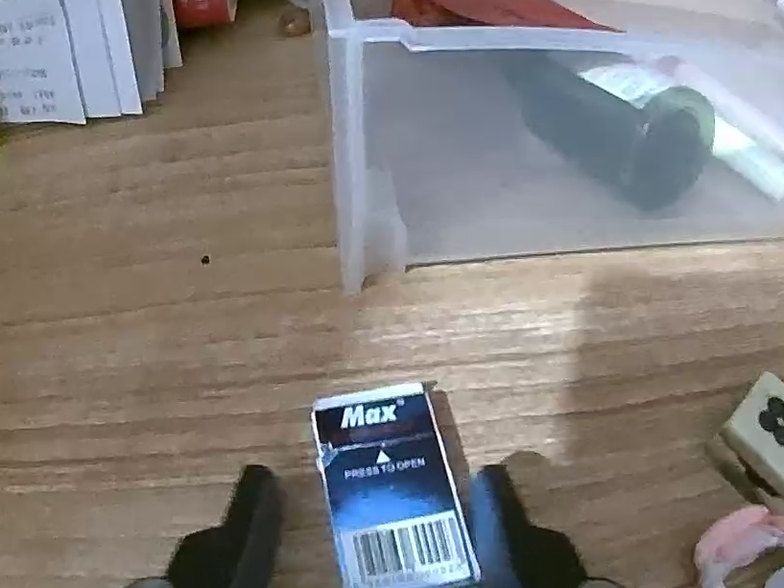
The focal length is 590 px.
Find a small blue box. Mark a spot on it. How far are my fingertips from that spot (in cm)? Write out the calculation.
Where the fingertips would meet: at (372, 486), depth ≈ 13.1 cm
Small blue box: at (390, 491), depth ≈ 12.1 cm
Forward = object depth - fingertip depth = 12.1 - 13.1 = -1.0 cm
Right of the fingertips ≈ 0.4 cm
Down from the fingertips ≈ -0.1 cm
Straight-line distance = √(forward² + right² + down²) = √((-1.0)² + 0.4² + (-0.1)²) = 1.1 cm
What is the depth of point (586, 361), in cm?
14.9
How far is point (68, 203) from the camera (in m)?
0.188
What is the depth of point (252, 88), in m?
0.228
